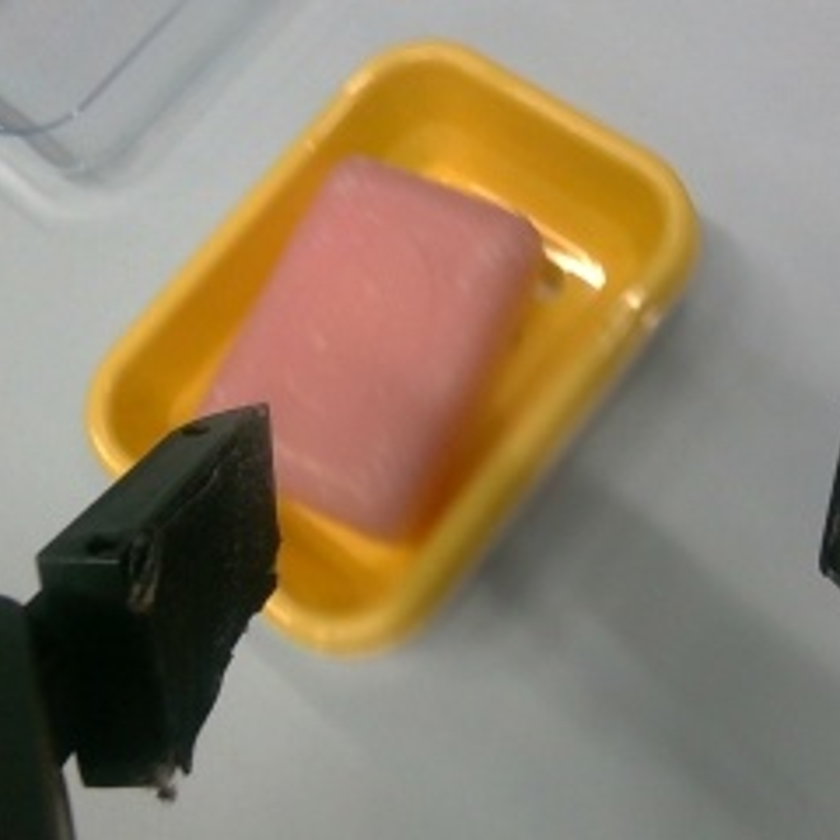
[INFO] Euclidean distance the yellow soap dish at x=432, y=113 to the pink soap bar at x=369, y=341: 7.1cm
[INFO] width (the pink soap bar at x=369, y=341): 5.1cm
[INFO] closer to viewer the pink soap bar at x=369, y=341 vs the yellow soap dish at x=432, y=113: the pink soap bar
